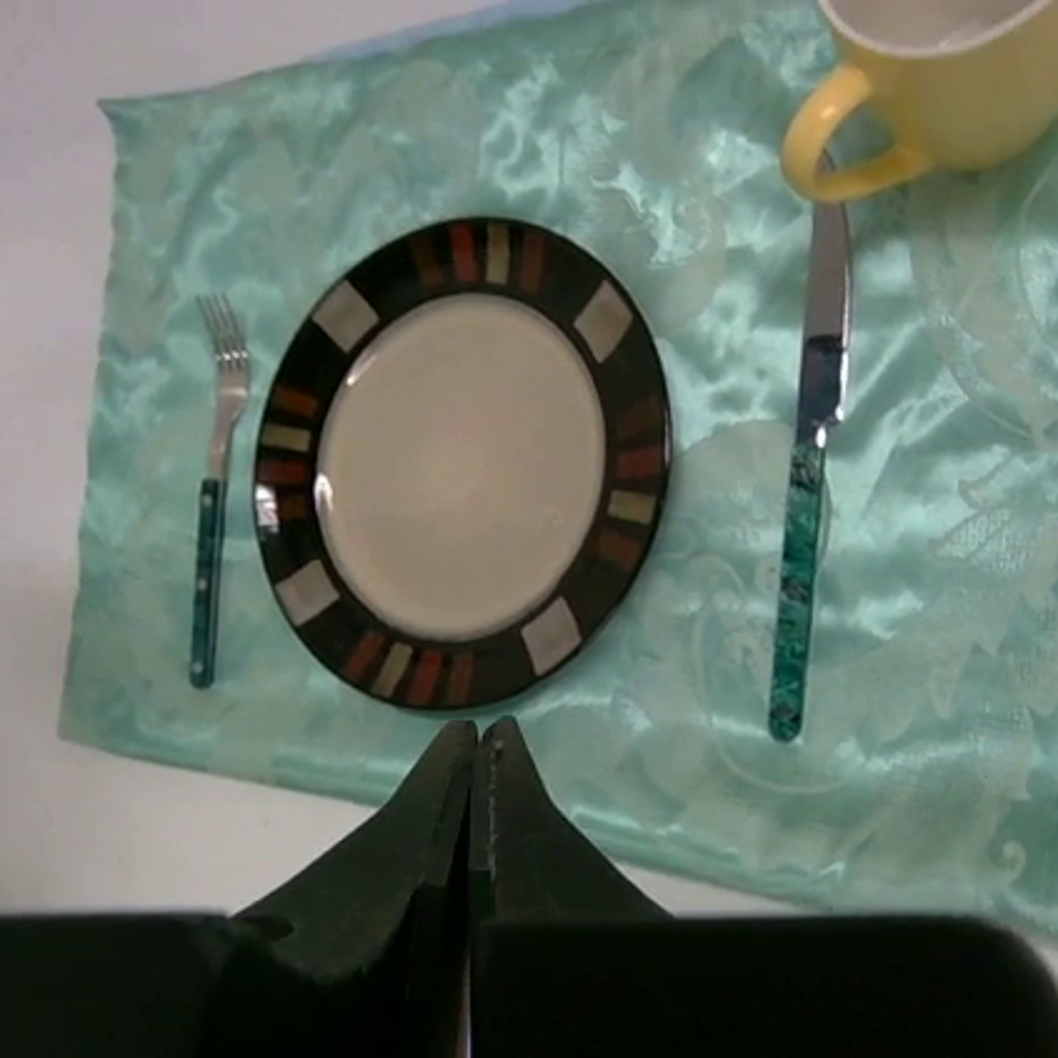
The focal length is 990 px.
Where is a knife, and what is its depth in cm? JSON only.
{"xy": [821, 386], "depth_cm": 38.4}
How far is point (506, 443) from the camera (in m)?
0.447
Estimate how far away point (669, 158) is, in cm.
41.4
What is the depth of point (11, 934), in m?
0.034
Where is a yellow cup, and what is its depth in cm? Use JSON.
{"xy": [966, 76], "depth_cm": 28.6}
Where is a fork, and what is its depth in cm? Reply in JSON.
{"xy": [221, 318], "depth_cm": 54.7}
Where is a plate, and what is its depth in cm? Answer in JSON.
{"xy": [458, 486], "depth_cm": 45.9}
